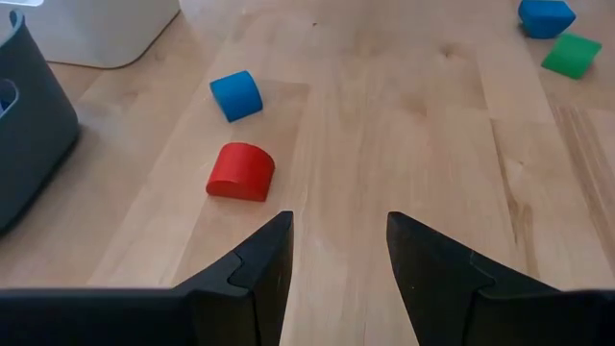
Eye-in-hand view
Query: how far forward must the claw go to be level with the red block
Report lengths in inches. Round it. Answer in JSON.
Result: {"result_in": 3}
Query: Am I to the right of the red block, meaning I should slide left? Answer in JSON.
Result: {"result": true}
